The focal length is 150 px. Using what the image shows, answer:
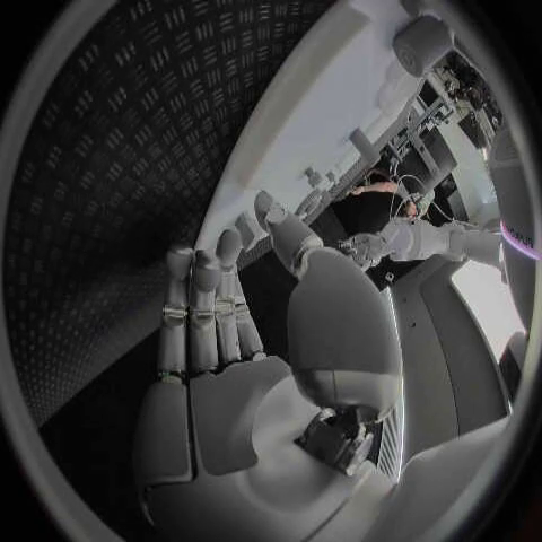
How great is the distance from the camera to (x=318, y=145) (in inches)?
4.17

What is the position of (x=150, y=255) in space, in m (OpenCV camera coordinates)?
(-0.083, -0.009, 0.090)

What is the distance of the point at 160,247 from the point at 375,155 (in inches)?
8.30

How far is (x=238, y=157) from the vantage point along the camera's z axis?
80 millimetres

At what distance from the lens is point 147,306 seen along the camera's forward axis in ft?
0.43

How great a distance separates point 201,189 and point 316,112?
3.16 inches

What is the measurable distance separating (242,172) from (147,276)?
9.8 cm

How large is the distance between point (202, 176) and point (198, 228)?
0.155ft

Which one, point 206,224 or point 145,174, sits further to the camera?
point 206,224

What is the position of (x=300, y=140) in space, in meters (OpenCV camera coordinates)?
(0.022, -0.067, 0.084)

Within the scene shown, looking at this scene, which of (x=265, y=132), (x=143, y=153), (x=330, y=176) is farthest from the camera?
(x=330, y=176)

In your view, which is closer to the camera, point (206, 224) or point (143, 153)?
point (143, 153)

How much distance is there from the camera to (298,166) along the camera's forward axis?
115 millimetres

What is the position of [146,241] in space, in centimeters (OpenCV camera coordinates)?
(-7.6, -1.5, 7.8)

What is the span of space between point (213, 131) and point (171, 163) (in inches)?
0.97

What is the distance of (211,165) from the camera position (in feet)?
0.26

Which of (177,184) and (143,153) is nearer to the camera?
(143,153)

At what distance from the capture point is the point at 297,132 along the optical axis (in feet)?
0.24

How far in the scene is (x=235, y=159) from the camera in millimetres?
81

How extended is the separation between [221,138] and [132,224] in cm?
6.1

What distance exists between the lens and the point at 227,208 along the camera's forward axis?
0.387 feet

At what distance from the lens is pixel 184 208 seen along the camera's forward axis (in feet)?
0.29

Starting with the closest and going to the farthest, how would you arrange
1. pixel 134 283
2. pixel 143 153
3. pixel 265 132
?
pixel 143 153 < pixel 265 132 < pixel 134 283
